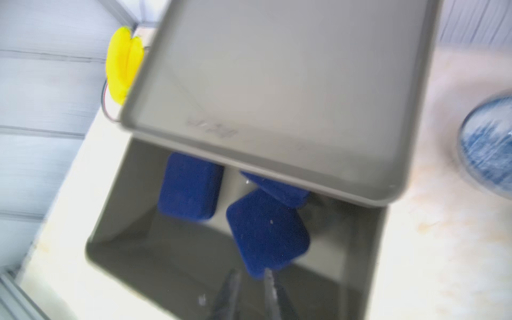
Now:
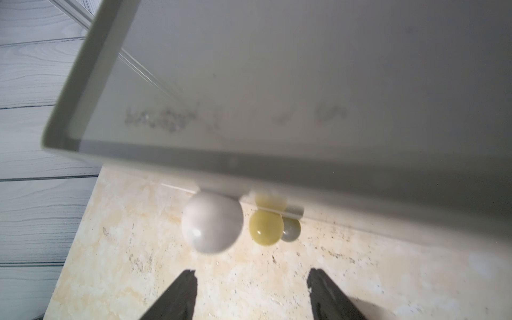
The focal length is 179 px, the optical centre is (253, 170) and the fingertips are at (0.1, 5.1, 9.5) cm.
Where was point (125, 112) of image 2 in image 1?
[185, 115]
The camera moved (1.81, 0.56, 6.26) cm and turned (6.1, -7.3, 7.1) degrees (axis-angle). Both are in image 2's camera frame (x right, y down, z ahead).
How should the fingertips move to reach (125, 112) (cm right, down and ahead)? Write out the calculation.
Match in image 1: (185, 115)
Lens distortion: small
Without the rotation = (185, 115) rotated by (-6.1, 7.3, -7.1) degrees = (207, 144)
Parallax in x = 207 - 125 = 82 px
Pixels from centre = 207 - 253 = -46 px
Depth = (focal length * move right - pixels from centre * move ahead) / parallax = (179 * 1.81 - (-46) * 6.26) / 82 = (323.99 - (-287.96)) / 82 = 611.95 / 82 = 7.5 cm
Right of the camera = (x - centre x) * depth / focal length = (125 - 253) * 7.5 / 179 = -5.4 cm
Down from the camera = (y - centre y) * depth / focal length = (112 - 170) * 7.5 / 179 = -2.4 cm
Offset = (right, down, depth) - fingertips = (-5.4, -2.4, 7.5) - (0.1, 5.1, 9.5) = (-5.5, -7.5, -2.0) cm
Is that point where the fingertips would close? no
